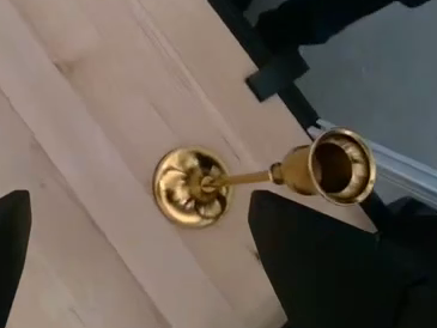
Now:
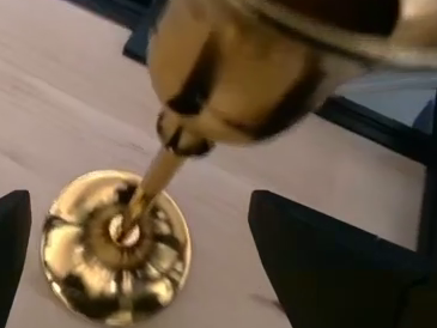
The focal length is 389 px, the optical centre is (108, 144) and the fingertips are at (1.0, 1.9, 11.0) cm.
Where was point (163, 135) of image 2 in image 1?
[272, 173]
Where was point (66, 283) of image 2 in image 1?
[166, 194]
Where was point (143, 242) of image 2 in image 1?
[211, 194]
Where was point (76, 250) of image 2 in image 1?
[179, 181]
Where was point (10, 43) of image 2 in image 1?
[182, 42]
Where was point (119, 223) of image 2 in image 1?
[207, 180]
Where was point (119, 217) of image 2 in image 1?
[208, 177]
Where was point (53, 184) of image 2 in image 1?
[176, 140]
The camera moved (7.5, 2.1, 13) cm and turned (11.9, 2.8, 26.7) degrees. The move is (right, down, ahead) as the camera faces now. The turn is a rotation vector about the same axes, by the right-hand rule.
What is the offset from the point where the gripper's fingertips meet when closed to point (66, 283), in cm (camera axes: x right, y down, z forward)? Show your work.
Same point in image 1: (166, 194)
Lens distortion: small
Corrected for the turn = (166, 194) rotated by (-11.9, -2.8, -26.7) degrees = (185, 247)
Parallax in x = 185 - 66 = 119 px
Pixels from centre = 185 - 108 = 77 px
Depth = (focal length * move right - pixels from centre * move ahead) / parallax = (389 * 7.5 - 77 * 13) / 119 = (2917.5 - 1001) / 119 = 1916.5 / 119 = 16.1 cm
Right of the camera = (x - centre x) * depth / focal length = (66 - 108) * 16.1 / 389 = -1.7 cm
Down from the camera = (y - centre y) * depth / focal length = (283 - 144) * 16.1 / 389 = 5.8 cm
Offset = (right, down, depth) - fingertips = (-1.7, 5.8, 16.1) - (1.0, 1.9, 11.0) = (-2.7, 3.9, 5.1) cm
Between the fingers? no
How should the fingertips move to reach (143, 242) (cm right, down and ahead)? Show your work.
Same point in image 1: (211, 194)
Lens distortion: small
Corrected for the turn = (211, 194) rotated by (-11.9, -2.8, -26.7) degrees = (225, 226)
Parallax in x = 225 - 143 = 82 px
Pixels from centre = 225 - 108 = 117 px
Depth = (focal length * move right - pixels from centre * move ahead) / parallax = (389 * 7.5 - 117 * 13) / 82 = (2917.5 - 1521) / 82 = 1396.5 / 82 = 17.0 cm
Right of the camera = (x - centre x) * depth / focal length = (143 - 108) * 17.0 / 389 = 1.5 cm
Down from the camera = (y - centre y) * depth / focal length = (242 - 144) * 17.0 / 389 = 4.3 cm
Offset = (right, down, depth) - fingertips = (1.5, 4.3, 17.0) - (1.0, 1.9, 11.0) = (0.5, 2.4, 6.0) cm
Between the fingers? no
